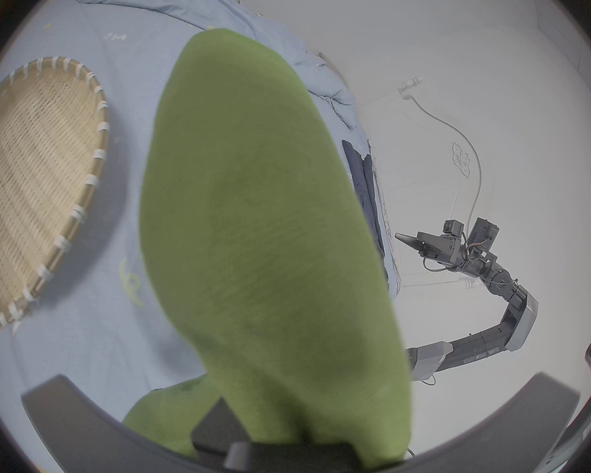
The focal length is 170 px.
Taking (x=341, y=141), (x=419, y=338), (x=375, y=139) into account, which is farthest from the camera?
(x=375, y=139)

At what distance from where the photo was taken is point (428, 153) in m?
0.839

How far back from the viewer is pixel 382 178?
104.7 cm

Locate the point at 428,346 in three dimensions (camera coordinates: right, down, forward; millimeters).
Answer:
(378, 312, 359)

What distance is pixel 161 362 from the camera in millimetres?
141

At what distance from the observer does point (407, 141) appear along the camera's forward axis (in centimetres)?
92.6

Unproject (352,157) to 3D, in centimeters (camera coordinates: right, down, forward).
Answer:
(25.1, -35.0, 70.2)

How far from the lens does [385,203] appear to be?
3.376 feet

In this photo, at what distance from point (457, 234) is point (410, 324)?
90.8 cm

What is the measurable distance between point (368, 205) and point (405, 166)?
1.685 feet

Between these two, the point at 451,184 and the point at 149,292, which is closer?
the point at 149,292

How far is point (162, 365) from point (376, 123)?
5.124 feet

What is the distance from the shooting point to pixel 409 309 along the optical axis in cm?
89.6

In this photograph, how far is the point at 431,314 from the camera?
31.47 inches

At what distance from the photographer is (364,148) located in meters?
0.996

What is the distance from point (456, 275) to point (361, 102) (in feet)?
4.656

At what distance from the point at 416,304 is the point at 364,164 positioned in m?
0.878

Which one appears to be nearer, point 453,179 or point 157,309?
point 157,309

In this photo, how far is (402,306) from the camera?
926 millimetres

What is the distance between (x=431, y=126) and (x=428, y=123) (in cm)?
3.1

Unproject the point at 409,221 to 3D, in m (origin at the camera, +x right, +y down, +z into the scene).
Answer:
(0.688, -0.094, 0.924)

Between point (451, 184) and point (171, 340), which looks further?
point (451, 184)

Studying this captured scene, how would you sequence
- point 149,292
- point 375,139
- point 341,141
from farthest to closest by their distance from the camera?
point 375,139
point 341,141
point 149,292
